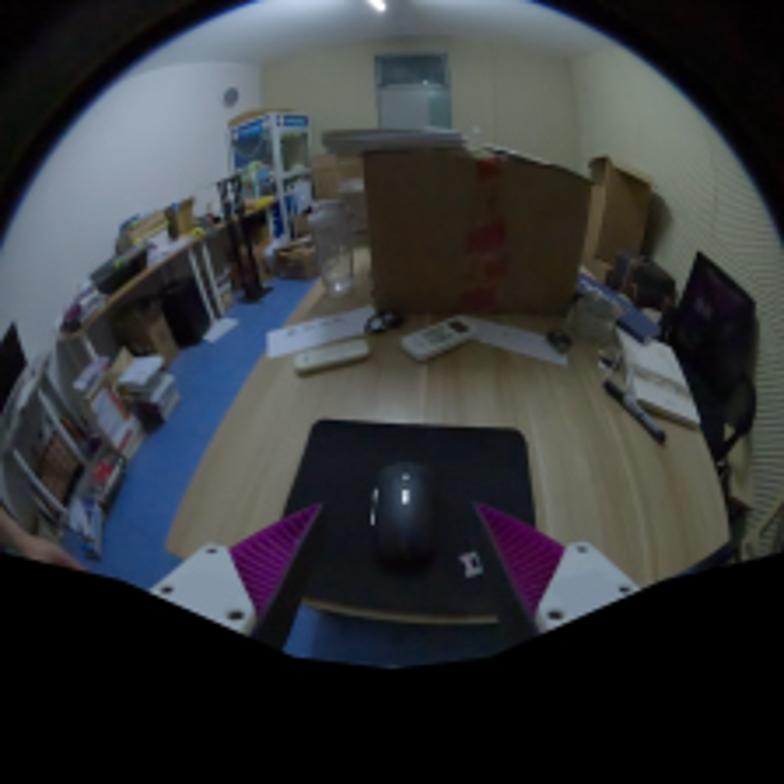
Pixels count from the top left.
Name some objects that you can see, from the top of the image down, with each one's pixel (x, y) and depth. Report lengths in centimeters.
cardboard box: [180, 218]; 162.9 cm
cardboard box: [453, 232]; 45.1 cm
cardboard box: [295, 260]; 253.2 cm
white paper sheet: [348, 323]; 55.8 cm
cardboard box: [145, 330]; 146.0 cm
white paper sheet: [516, 341]; 49.6 cm
white remote control: [425, 344]; 46.9 cm
white remote control: [316, 358]; 46.7 cm
black marker pen: [628, 404]; 36.1 cm
black computer mouse: [404, 516]; 24.7 cm
black mouse pad: [463, 582]; 22.9 cm

